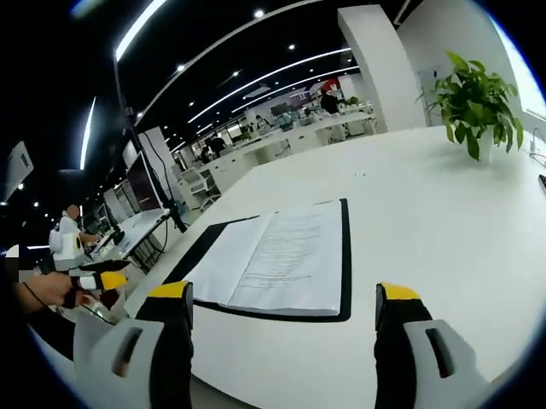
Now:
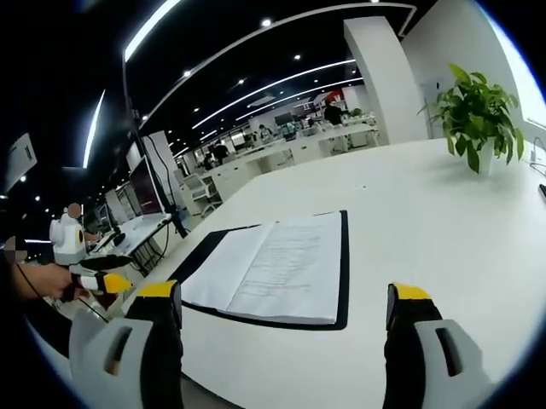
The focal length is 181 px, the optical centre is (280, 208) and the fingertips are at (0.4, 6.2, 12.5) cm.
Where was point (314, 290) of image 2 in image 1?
[316, 281]
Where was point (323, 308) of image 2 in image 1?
[326, 299]
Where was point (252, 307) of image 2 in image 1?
[254, 300]
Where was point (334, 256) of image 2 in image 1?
[336, 246]
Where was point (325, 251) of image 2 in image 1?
[326, 241]
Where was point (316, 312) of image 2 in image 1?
[319, 303]
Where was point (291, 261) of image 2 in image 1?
[292, 251]
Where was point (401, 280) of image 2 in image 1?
[393, 277]
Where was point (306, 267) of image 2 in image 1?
[308, 257]
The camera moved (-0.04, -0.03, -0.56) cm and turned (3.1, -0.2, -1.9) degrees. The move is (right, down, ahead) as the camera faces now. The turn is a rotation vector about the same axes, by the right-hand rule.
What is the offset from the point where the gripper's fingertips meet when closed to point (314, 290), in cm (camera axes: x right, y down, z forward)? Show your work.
Same point in image 1: (316, 281)
Lens distortion: small
With the camera's turn undone = (316, 281) rotated by (-3.1, 0.2, 1.9) degrees = (315, 294)
Shift in y = 294 - 290 = 4 px, too small to triangulate
Depth ≈ 25.6 cm
Right of the camera ≈ 5.3 cm
Down from the camera ≈ 12.9 cm
From the fingertips = (right, down, depth) - fingertips = (5.3, 12.9, 25.6) - (0.4, 6.2, 12.5) = (4.9, 6.7, 13.1) cm
If I closed now, would that point be between the fingertips? no
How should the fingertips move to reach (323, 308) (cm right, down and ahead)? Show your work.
Same point in image 1: (326, 299)
Lens distortion: too large to triangulate
Depth ≈ 22.0 cm
Right of the camera ≈ 6.1 cm
Down from the camera ≈ 14.0 cm
From the fingertips = (right, down, depth) - fingertips = (6.1, 14.0, 22.0) - (0.4, 6.2, 12.5) = (5.7, 7.8, 9.5) cm
If I closed now, would that point be between the fingertips? no
